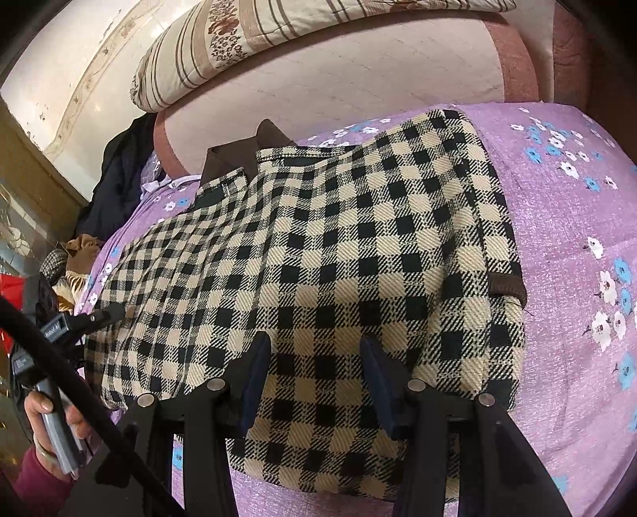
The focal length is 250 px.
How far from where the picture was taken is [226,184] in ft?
0.93

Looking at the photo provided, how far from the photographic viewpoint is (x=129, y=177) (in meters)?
0.52

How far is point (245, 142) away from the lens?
0.29 meters

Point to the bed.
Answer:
[565,223]

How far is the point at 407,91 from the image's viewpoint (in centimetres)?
27.6

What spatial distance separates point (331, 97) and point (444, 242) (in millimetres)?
316

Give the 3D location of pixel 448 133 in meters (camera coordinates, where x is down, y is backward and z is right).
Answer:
(-0.114, -0.152, 0.108)

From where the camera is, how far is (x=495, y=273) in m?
0.10

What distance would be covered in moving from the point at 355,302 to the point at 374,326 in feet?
0.06

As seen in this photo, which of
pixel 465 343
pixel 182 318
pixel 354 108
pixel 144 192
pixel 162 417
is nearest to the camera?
pixel 162 417

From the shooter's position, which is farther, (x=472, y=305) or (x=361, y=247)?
(x=361, y=247)

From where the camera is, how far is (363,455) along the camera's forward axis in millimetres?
97

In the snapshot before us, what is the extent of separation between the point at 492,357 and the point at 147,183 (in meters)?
0.72

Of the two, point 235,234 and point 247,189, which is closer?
point 235,234

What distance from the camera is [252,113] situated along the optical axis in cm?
34.5

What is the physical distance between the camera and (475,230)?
4.64 inches

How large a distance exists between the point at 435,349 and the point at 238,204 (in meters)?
0.24

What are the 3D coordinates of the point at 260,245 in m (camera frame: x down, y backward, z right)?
(-0.023, -0.197, -0.044)
